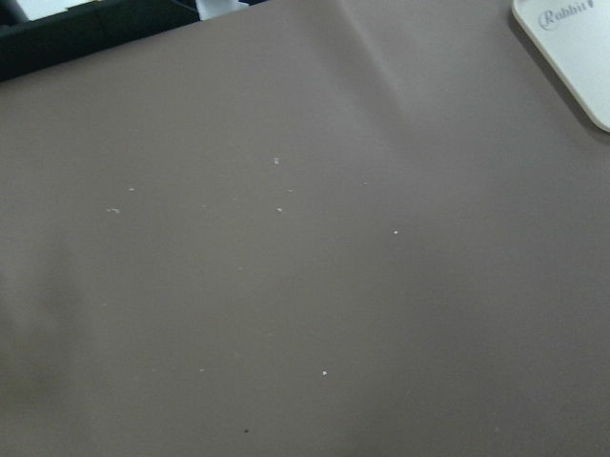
[request] Tell me the distance between the surface at (361,400) and the surface at (129,333). In cm, please. Digits only.
[reply] 21.7
[request] If I'm looking through this camera, how far away is the surface at (229,197)? In cm, please. Digits only.
[reply] 44.8
[request] I'd like to know the distance between the surface at (111,24) and the surface at (130,384). In cm, please. Digits only.
[reply] 37.4
